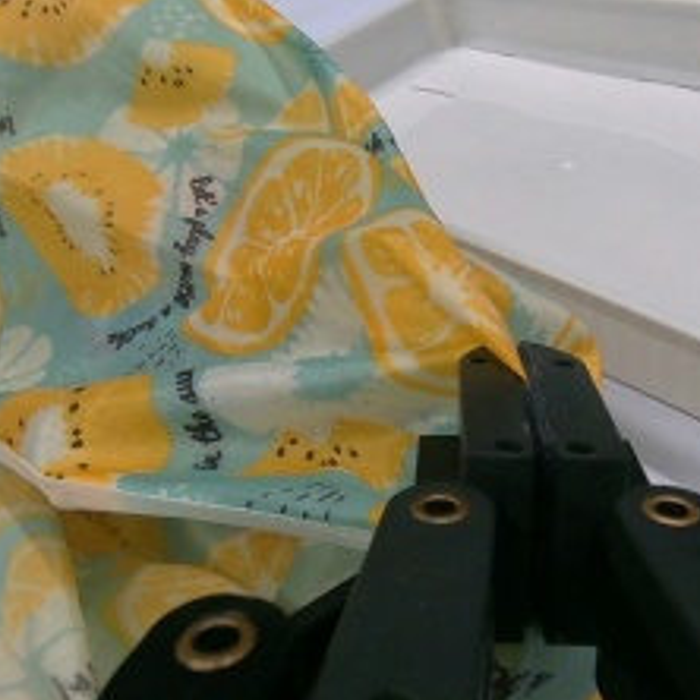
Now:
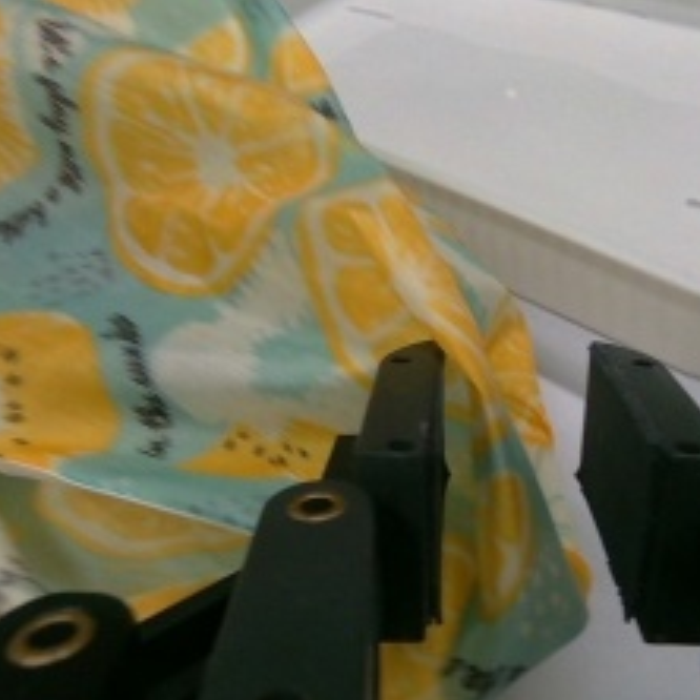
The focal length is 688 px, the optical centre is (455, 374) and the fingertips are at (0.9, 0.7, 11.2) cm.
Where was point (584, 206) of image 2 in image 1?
[642, 275]
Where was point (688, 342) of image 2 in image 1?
out of view
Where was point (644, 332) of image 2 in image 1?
out of view
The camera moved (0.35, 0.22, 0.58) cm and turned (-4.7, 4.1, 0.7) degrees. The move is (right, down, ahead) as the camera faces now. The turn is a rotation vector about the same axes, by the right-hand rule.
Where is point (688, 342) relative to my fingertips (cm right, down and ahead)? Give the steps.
Same point in image 1: out of view, so can't triangulate
Depth by eye: about 18.2 cm
Right of the camera = (x - centre x) * depth / focal length = (688 - 455) * 18.2 / 688 = 6.2 cm
Down from the camera = (y - centre y) * depth / focal length = (342 - 374) * 18.2 / 688 = -0.8 cm
From the fingertips = (right, down, depth) - fingertips = (6.2, -0.8, 18.2) - (0.9, 0.7, 11.2) = (5.3, -1.5, 7.0) cm
Between the fingers? no
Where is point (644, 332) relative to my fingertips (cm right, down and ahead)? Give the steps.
Same point in image 1: out of view, so can't triangulate
Depth by eye: about 19.1 cm
Right of the camera = (x - centre x) * depth / focal length = (644 - 455) * 19.1 / 688 = 5.2 cm
Down from the camera = (y - centre y) * depth / focal length = (332 - 374) * 19.1 / 688 = -1.2 cm
From the fingertips = (right, down, depth) - fingertips = (5.2, -1.2, 19.1) - (0.9, 0.7, 11.2) = (4.3, -1.9, 7.9) cm
Between the fingers? no
